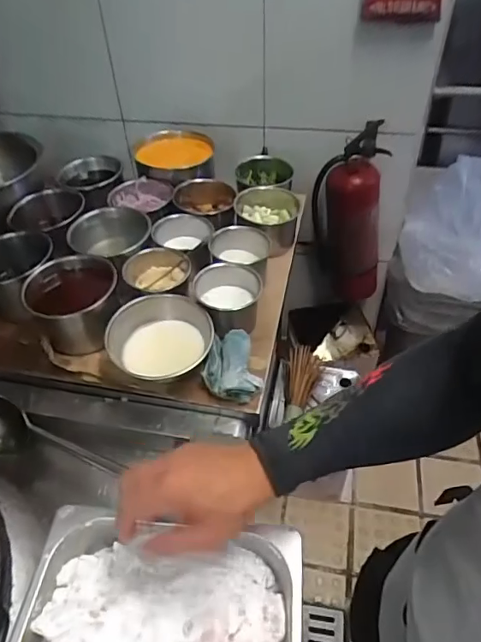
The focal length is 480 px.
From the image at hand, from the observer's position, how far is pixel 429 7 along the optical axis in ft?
2.772

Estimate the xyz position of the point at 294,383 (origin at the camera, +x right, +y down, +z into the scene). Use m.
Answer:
(0.149, 0.170, 1.312)

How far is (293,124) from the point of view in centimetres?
113.9

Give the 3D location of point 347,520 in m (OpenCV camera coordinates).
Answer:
(0.310, 0.577, 1.380)

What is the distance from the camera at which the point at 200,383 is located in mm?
770

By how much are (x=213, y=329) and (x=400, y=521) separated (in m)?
0.953

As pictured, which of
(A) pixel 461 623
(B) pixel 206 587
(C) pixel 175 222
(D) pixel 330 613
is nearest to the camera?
(A) pixel 461 623

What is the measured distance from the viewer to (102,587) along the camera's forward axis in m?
0.480

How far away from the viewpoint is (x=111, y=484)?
74.3 cm

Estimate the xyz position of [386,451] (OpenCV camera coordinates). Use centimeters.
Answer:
(13.7, 12.3, 44.9)

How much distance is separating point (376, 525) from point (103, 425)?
37.78 inches

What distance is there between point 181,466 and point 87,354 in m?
0.448

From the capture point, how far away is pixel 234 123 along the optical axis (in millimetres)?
1181

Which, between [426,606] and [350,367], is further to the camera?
[350,367]

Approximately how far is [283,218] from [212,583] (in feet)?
2.409

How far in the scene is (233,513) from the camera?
16.14 inches

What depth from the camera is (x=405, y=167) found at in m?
1.182

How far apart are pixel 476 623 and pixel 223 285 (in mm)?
631

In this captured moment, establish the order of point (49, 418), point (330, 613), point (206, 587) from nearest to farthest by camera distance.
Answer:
point (206, 587), point (49, 418), point (330, 613)

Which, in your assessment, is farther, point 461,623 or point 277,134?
point 277,134

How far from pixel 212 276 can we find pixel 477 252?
0.730 meters

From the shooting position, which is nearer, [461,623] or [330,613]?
[461,623]

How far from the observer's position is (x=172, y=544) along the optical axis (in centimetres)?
43.2
